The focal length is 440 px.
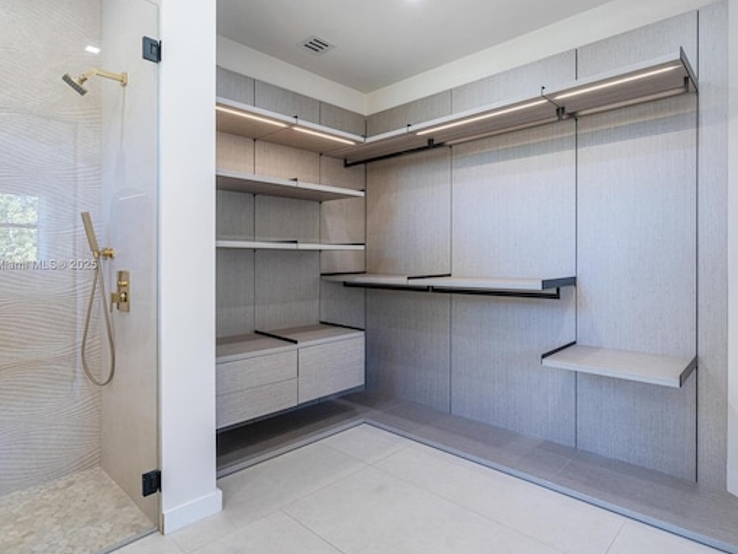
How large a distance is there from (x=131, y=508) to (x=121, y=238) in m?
1.37

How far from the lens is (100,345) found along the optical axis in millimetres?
2498

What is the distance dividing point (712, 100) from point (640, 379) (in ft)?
5.04

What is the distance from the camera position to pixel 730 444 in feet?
7.53

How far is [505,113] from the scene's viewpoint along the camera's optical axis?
273 cm

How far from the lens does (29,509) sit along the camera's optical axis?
2.19 metres

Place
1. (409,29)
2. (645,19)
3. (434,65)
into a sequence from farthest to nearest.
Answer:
(434,65), (409,29), (645,19)

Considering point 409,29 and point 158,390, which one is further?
point 409,29

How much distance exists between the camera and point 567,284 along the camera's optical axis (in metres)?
2.76

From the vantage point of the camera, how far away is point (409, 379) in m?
3.87

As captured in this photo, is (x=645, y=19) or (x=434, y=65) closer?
(x=645, y=19)

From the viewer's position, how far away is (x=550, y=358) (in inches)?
98.2

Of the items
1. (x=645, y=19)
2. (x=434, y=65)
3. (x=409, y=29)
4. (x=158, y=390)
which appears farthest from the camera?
(x=434, y=65)

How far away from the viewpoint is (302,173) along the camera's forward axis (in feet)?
12.2

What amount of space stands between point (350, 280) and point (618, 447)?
2147mm

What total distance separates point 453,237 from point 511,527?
6.83ft

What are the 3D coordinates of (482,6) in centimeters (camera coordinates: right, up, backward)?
(72, 173, -275)

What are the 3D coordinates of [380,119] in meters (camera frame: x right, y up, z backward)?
(0.11, 1.47, -4.08)

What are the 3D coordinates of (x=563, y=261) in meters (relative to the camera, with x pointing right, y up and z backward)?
(1.30, 0.10, -2.93)

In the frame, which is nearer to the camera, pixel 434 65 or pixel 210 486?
pixel 210 486

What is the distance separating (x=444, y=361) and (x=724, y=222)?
6.81 ft

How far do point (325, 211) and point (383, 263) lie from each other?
716mm

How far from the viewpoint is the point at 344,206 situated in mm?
4050
